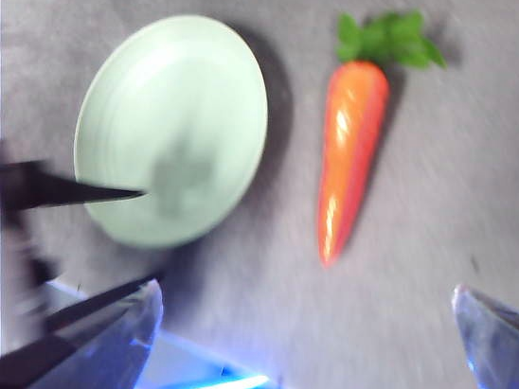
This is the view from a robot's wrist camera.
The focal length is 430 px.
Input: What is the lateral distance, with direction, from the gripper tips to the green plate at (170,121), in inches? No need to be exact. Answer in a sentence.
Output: The lateral shift required before the jaws line up with the green plate at (170,121) is 5 in to the left.
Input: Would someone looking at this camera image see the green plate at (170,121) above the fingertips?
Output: Yes.
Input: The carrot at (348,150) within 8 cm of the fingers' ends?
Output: no
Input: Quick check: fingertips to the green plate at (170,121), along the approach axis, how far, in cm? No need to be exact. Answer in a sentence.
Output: In the gripper's forward direction, the gap from the tips to the green plate at (170,121) measures 28 cm.
